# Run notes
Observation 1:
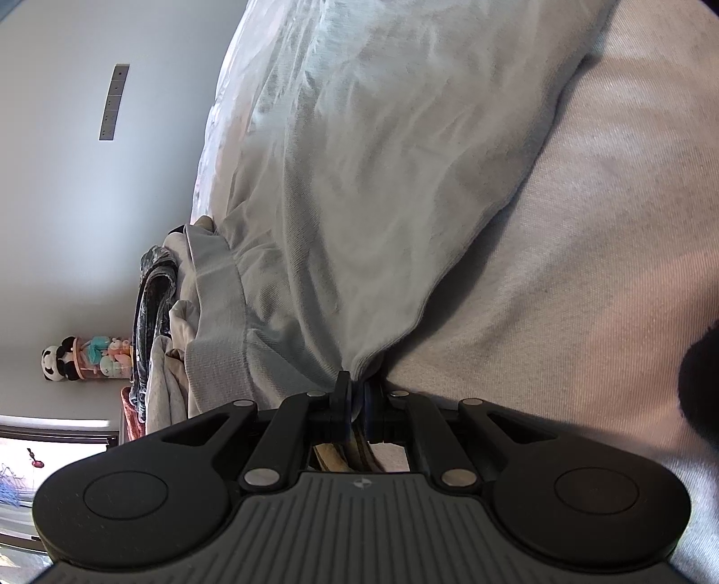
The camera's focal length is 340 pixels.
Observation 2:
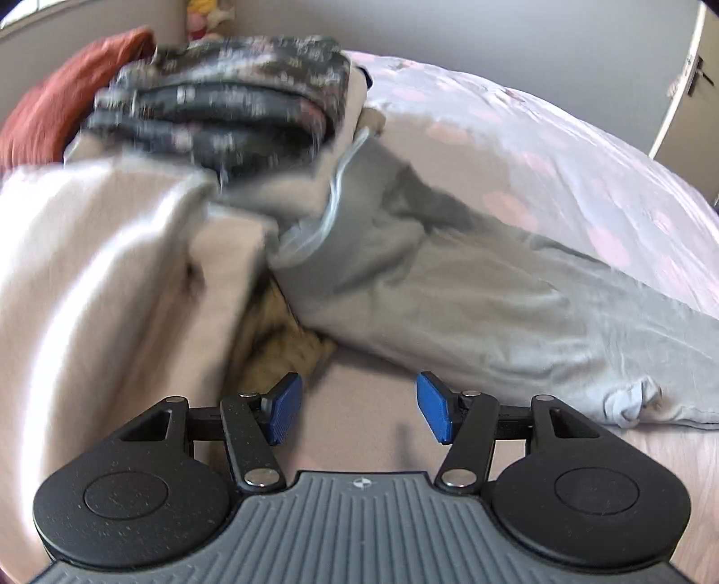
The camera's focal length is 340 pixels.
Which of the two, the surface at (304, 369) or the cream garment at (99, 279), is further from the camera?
the surface at (304, 369)
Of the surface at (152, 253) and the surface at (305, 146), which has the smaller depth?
the surface at (152, 253)
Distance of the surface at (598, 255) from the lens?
approx. 0.330 meters
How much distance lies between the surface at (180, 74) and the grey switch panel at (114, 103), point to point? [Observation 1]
approx. 0.402 meters
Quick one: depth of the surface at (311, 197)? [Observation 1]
approx. 0.181 meters
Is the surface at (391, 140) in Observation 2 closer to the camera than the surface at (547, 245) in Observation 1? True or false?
false
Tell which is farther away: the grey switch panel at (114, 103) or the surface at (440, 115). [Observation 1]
the grey switch panel at (114, 103)
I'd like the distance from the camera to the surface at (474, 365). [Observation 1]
approx. 0.100 meters
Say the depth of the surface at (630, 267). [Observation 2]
approx. 0.327 meters
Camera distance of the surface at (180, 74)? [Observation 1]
approx. 1.293 meters
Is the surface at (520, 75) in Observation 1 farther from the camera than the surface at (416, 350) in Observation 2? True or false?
false
